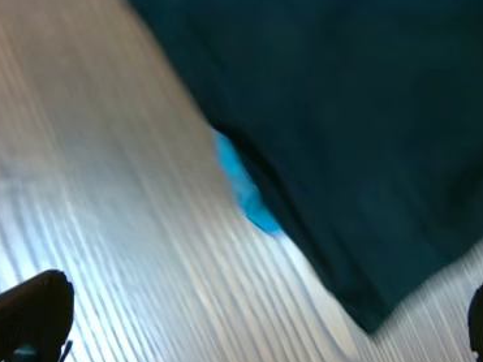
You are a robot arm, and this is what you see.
**With 14 centimetres more along my pointing direction, would I still be short of the large plain black soft-fabric garment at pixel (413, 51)?**
Yes.

**How far left or right of the fingertips is the large plain black soft-fabric garment? I need it in centimetres. Roughly is fine. Spell it out.**
Right nine centimetres.

